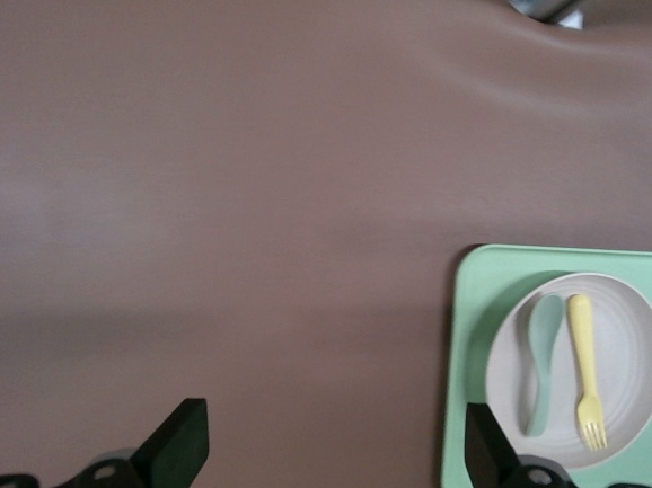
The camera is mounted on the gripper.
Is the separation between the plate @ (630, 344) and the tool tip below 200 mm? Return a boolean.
false
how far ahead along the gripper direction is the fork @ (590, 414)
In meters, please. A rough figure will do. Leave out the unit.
0.26
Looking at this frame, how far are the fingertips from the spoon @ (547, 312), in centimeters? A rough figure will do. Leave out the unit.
31
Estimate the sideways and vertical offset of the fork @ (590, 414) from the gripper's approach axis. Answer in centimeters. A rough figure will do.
right 23, down 11
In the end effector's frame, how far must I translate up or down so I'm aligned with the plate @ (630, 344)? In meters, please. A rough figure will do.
down 0.04
